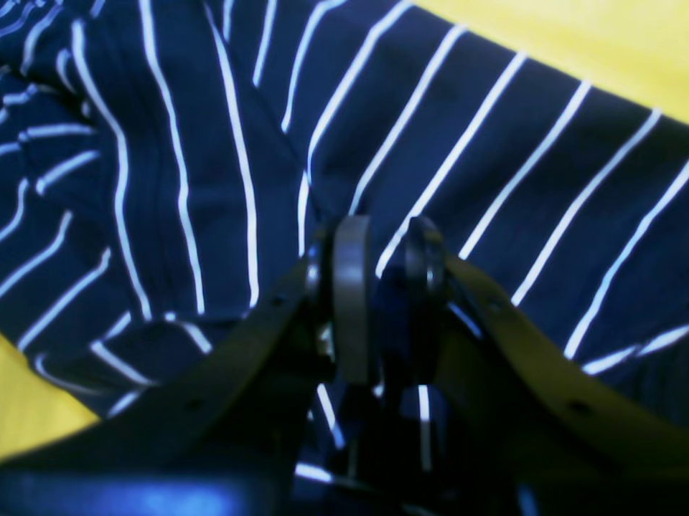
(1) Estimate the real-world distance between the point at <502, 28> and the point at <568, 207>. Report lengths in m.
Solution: 0.09 m
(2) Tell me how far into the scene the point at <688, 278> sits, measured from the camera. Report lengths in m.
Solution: 0.12 m
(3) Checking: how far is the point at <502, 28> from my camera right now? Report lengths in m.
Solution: 0.17 m
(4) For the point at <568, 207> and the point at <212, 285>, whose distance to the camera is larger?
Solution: the point at <212, 285>
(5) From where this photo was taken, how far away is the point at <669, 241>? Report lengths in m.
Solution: 0.12 m
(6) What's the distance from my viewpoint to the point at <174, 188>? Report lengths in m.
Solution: 0.16 m
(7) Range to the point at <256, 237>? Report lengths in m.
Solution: 0.15 m
